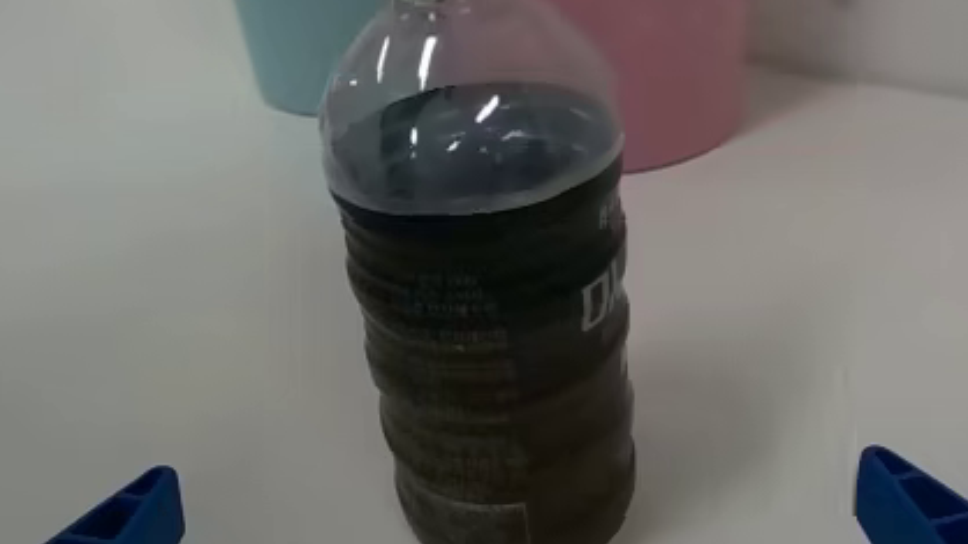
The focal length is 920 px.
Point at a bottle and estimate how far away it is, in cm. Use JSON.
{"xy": [482, 223], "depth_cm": 18.4}
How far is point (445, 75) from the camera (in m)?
0.182
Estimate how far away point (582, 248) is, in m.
0.198
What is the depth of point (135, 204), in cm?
46.7
